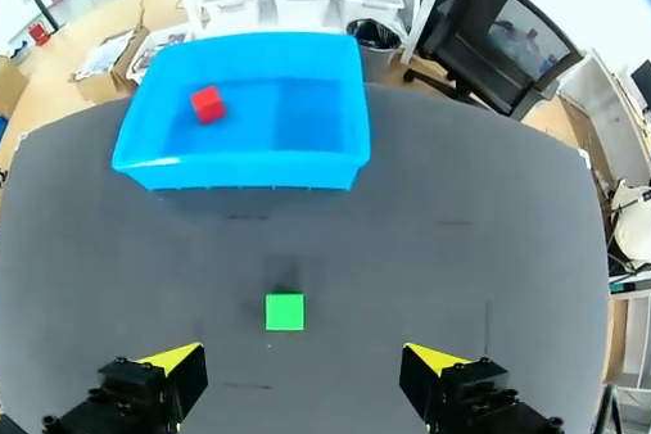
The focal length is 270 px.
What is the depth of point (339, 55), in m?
0.242
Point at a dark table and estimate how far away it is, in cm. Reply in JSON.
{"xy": [498, 251], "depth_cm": 26.0}
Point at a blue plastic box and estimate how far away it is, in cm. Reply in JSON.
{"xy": [240, 168], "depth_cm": 21.0}
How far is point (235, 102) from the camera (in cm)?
27.1
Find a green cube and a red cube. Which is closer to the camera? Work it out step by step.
Green cube: pixel (284, 311), depth ~ 21.1 cm
Red cube: pixel (208, 105), depth ~ 23.9 cm
Depths: 21.1 < 23.9
Closer: green cube
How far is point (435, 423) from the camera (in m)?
0.073
